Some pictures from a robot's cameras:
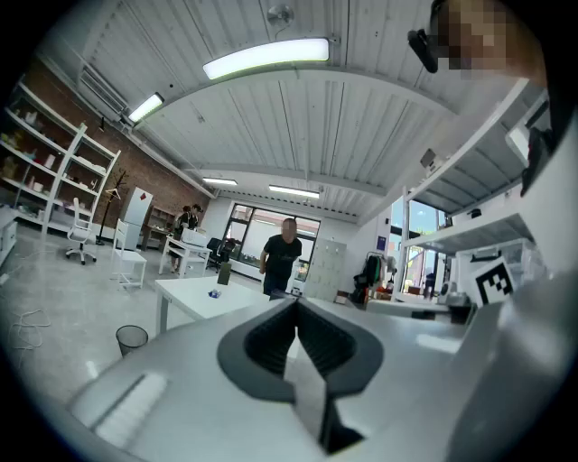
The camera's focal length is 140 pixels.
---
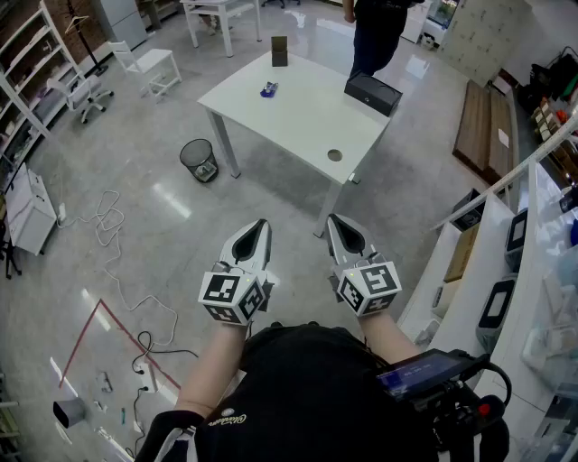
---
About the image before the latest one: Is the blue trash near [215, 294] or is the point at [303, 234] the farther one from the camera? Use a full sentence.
Checking the blue trash near [215, 294] against the point at [303, 234], the farther from the camera turns out to be the point at [303, 234].
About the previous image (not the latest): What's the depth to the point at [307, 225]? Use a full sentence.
The distance from the camera to the point at [307, 225] is 4.73 m.
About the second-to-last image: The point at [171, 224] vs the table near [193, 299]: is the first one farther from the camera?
yep
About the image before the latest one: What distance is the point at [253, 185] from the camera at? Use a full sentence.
The camera is separated from the point at [253, 185] by 4.00 m.
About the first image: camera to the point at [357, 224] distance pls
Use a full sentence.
The z-distance from the camera to the point at [357, 224] is 4.15 m.
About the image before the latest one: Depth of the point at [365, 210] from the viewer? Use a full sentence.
The point at [365, 210] is at a depth of 3.72 m.
